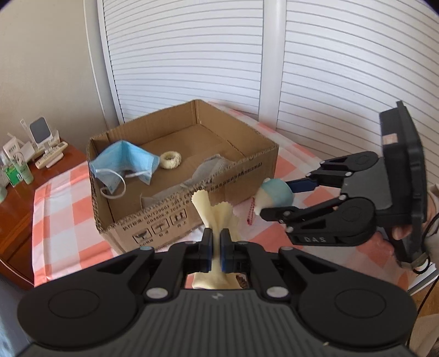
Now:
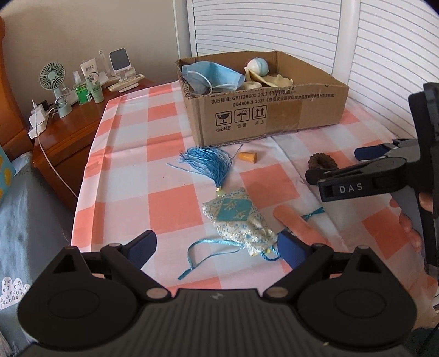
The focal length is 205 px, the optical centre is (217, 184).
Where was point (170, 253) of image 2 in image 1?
out of view
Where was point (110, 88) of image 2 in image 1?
[37, 165]
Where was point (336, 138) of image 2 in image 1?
hidden
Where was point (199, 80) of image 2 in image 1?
[109, 176]
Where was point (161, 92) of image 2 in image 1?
[81, 177]
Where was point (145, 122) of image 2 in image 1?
[72, 227]
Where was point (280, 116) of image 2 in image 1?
hidden
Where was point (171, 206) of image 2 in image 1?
hidden
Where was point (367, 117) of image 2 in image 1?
[304, 157]
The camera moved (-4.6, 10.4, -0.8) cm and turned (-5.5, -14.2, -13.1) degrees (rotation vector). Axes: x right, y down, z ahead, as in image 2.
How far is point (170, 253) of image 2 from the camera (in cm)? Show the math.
Same point in image 1: out of view, so can't triangulate
Depth ≈ 18.1 cm
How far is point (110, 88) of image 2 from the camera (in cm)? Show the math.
Same point in image 1: (37, 165)
Lens distortion: too large to triangulate
Depth ≈ 57.2 cm
